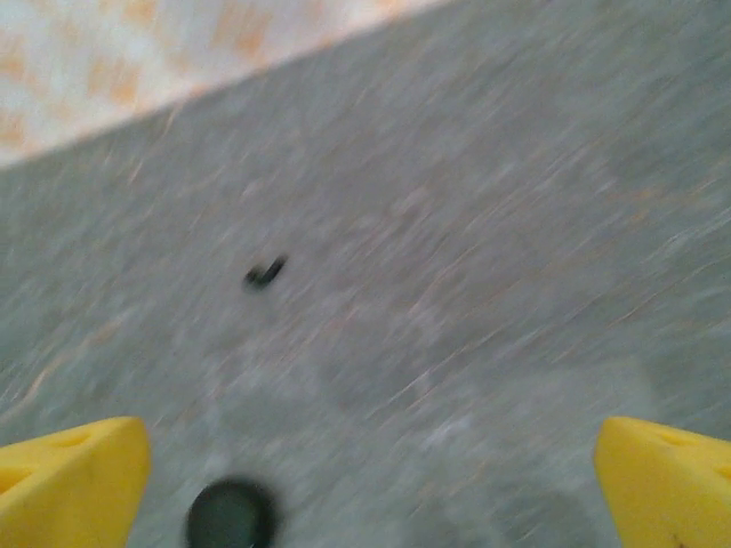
**Question:** How far is the surface at (x=353, y=364) from where the picture was taken? I need it in millimetres. Answer in JSON.
**Answer:** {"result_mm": 271}

**Question:** Of the surface at (x=339, y=118) and the surface at (x=671, y=247), which has the smaller depth? Answer in JSON.
**Answer:** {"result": "surface at (x=671, y=247)"}

**Question:** Estimate how far from the lens the surface at (x=487, y=241) is. I need it in millimetres. Answer in JSON.
**Answer:** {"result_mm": 284}

**Question:** In this picture, how far from the camera is the surface at (x=628, y=57)? I need it in millimetres. Answer in JSON.
**Answer:** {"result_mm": 322}

**Question:** Estimate the camera's range to the surface at (x=190, y=491). I need it in millimetres. Answer in JSON.
**Answer:** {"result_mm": 263}

**Question:** Give the depth of the surface at (x=166, y=199) relative to the camera. I need it in millimetres. Answer in JSON.
**Answer:** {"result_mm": 393}

